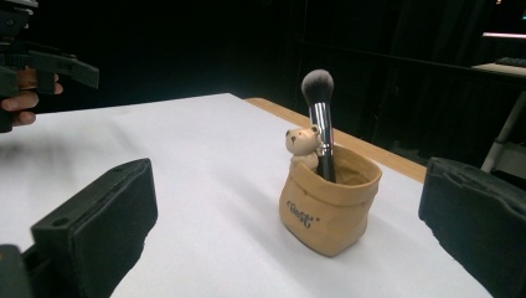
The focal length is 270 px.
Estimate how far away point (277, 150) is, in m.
0.428
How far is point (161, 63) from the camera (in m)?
0.949
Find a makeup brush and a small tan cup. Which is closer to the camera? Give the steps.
Makeup brush: at (318, 83), depth: about 25.9 cm
Small tan cup: at (324, 206), depth: about 22.0 cm
Depths: 22.0 < 25.9
Closer: small tan cup
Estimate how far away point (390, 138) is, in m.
1.867
